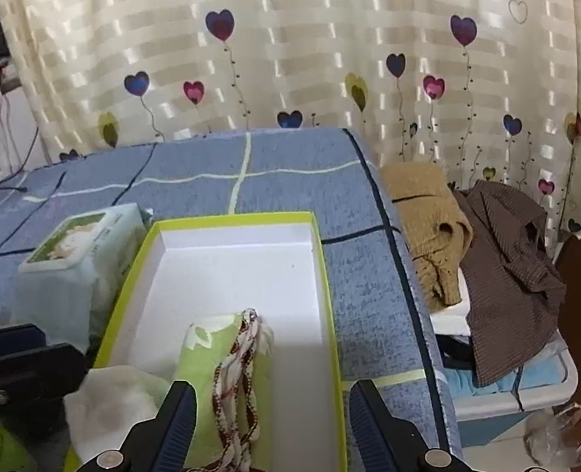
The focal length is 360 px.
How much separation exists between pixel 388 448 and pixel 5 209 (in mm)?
669

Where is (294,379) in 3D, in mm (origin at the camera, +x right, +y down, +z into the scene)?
(3, 94, 224)

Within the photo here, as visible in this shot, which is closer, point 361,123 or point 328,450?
point 328,450

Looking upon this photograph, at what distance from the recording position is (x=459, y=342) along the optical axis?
1.814 ft

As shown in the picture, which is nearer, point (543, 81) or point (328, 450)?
point (328, 450)

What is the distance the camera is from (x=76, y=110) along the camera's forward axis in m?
0.607

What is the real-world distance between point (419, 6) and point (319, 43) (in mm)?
204

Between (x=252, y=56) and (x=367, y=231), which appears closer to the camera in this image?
(x=367, y=231)

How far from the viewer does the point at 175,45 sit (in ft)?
1.900

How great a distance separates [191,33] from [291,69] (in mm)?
200

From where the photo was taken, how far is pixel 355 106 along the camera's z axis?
0.666 metres

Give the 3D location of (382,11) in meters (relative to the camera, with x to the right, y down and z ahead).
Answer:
(0.159, -0.389, 0.515)

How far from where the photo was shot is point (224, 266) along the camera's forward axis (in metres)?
0.322

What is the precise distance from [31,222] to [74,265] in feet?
1.001

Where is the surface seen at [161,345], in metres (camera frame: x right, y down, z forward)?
(-0.098, 0.080, 0.249)

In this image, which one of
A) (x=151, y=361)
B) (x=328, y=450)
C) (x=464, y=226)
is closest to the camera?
(x=328, y=450)

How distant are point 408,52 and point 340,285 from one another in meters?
0.504

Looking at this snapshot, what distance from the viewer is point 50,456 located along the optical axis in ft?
0.556

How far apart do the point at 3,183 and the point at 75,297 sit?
62.7 cm

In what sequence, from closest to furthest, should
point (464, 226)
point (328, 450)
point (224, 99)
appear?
point (328, 450) < point (464, 226) < point (224, 99)

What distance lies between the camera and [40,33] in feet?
1.651

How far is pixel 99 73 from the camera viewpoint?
564 millimetres

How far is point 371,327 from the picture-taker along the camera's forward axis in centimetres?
25.4
